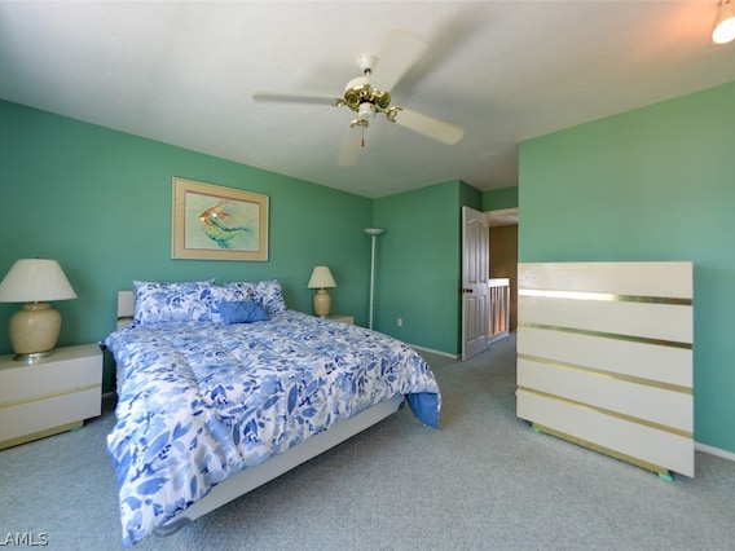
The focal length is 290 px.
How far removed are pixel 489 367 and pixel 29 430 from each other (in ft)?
13.6

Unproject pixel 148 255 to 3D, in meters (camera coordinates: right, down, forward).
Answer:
(-2.16, -0.20, 2.84)

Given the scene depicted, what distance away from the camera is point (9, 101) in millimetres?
2220

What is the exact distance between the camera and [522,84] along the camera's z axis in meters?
1.91

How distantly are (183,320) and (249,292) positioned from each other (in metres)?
0.65

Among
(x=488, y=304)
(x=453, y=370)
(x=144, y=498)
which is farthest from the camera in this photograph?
(x=488, y=304)

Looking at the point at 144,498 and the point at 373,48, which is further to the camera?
the point at 373,48

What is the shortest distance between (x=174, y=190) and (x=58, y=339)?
5.30ft

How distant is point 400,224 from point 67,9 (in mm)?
3759

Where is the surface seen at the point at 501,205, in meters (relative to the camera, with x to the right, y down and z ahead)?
(1.96, -1.03, 4.16)

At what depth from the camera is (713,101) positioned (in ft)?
6.17

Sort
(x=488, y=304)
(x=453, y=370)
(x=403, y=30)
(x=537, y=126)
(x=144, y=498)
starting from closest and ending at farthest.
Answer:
(x=144, y=498) < (x=403, y=30) < (x=537, y=126) < (x=453, y=370) < (x=488, y=304)

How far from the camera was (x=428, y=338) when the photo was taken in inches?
165

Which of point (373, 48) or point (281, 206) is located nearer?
point (373, 48)

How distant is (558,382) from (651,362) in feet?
1.78

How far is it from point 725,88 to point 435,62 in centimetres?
194

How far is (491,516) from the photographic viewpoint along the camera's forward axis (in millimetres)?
1404

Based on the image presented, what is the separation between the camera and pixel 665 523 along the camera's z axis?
1369 millimetres

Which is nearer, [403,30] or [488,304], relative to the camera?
[403,30]

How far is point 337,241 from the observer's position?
445 cm

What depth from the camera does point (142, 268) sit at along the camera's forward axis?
281 cm

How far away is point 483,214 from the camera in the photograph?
421cm

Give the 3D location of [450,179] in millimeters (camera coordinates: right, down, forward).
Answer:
(1134, -1304, 3855)
